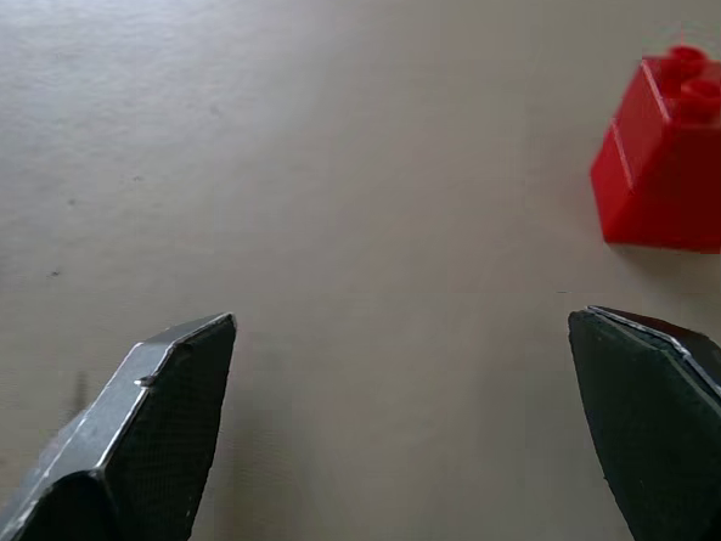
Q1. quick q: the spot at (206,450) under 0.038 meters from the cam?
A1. No.

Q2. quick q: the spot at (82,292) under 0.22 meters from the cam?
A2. Yes.

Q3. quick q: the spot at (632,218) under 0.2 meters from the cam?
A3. Yes.

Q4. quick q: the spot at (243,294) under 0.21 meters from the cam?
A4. Yes.

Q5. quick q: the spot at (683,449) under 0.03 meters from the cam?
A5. No.

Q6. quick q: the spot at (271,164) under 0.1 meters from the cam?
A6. No.

